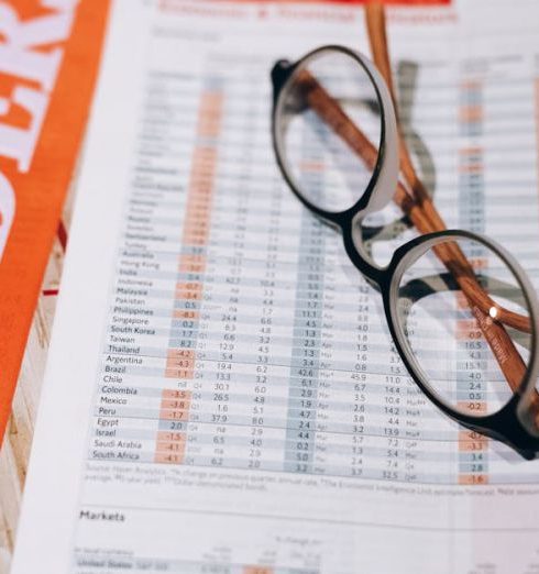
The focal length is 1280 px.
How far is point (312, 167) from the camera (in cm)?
33.1
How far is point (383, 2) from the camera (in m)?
0.349
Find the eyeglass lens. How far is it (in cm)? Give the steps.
Pixel: (465, 326)
Endpoints: (441, 240), (490, 414)
Apparent span = √((490 − 441)² + (414 − 240)²) = 181 px
Actual span ≈ 4.3 cm
Distance = focal length × actual span / apparent span = 1280 × 4.3 / 181 = 30.4 cm
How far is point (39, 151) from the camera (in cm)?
33.3
